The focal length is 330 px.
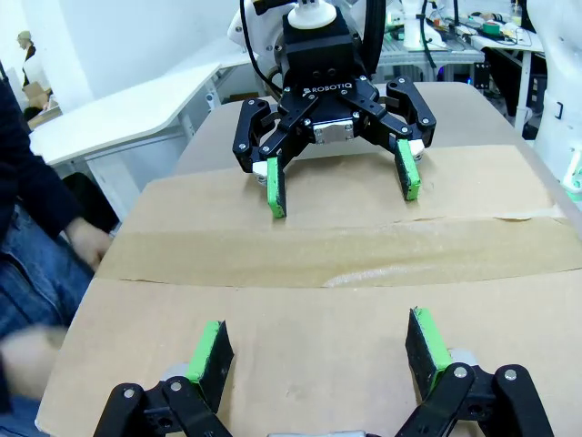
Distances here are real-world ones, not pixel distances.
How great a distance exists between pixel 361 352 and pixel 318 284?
0.049 metres

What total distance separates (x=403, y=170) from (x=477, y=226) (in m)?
0.071

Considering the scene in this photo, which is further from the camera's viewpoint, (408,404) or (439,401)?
(408,404)

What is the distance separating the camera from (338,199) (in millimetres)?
261

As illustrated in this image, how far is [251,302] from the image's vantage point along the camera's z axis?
0.185m

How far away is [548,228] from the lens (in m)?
0.190

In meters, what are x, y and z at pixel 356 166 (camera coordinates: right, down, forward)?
(0.066, -0.054, 0.291)

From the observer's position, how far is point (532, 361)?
0.120 metres

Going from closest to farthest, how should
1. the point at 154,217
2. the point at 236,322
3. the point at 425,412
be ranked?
1. the point at 425,412
2. the point at 236,322
3. the point at 154,217

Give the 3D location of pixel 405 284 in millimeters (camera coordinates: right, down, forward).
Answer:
(68, 33, 173)

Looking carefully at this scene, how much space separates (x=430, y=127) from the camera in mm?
241

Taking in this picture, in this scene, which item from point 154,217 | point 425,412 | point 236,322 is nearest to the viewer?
point 425,412

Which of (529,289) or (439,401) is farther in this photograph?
(529,289)

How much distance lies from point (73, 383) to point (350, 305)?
0.174m

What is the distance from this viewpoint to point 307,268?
0.196 meters

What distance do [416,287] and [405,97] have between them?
18.0cm

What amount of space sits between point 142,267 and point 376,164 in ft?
0.707

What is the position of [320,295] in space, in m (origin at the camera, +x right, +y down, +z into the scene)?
(0.020, 0.039, 0.179)

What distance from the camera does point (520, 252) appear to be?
0.179 m

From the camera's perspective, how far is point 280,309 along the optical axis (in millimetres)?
177

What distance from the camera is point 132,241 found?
0.831ft

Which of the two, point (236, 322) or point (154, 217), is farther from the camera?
point (154, 217)

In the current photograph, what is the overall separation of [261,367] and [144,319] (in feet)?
0.281
